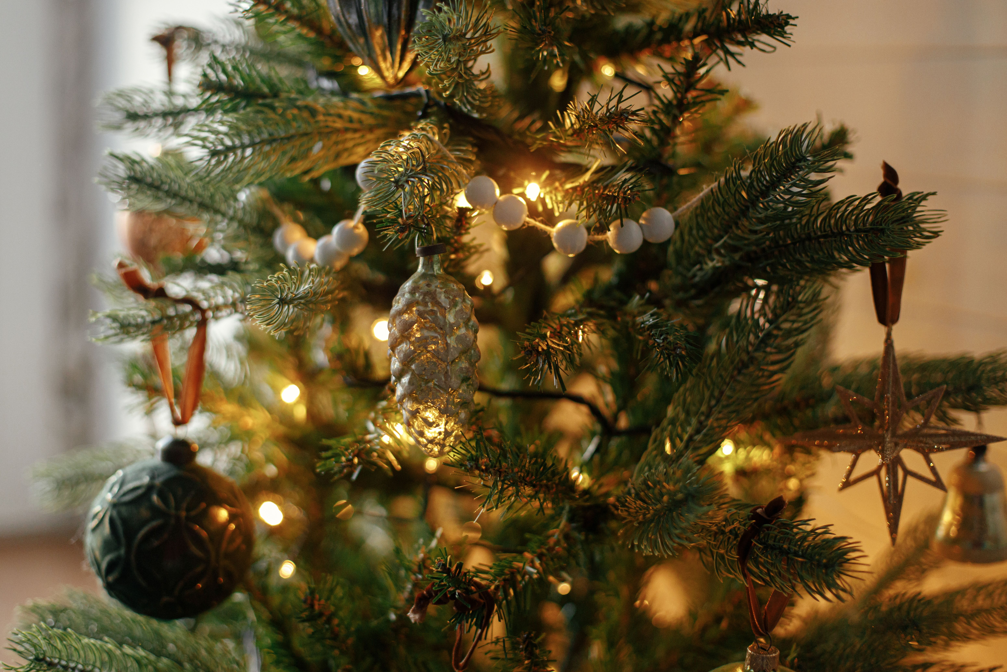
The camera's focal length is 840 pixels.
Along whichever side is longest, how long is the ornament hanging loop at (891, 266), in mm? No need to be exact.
76 mm
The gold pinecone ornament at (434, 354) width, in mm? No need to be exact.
37 mm
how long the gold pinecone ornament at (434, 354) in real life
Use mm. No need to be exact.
89 mm
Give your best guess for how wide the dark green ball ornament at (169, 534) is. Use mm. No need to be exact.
83 mm
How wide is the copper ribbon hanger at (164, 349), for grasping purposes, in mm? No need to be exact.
29 mm
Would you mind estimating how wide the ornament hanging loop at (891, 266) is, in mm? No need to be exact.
15 mm
